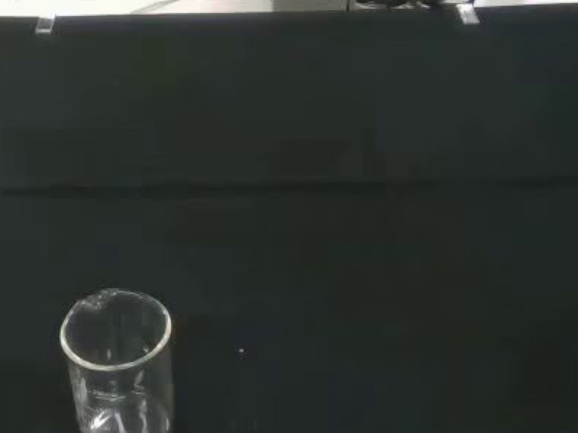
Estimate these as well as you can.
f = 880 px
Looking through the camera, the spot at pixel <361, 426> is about 61.0 cm away.
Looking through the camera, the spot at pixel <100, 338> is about 57.3 cm away.
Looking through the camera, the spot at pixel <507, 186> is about 82.3 cm away.
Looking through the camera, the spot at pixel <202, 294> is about 69.9 cm away.
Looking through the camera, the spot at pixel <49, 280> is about 70.3 cm away.
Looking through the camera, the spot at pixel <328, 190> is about 80.6 cm away.
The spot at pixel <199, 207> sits 78.0 cm from the camera.
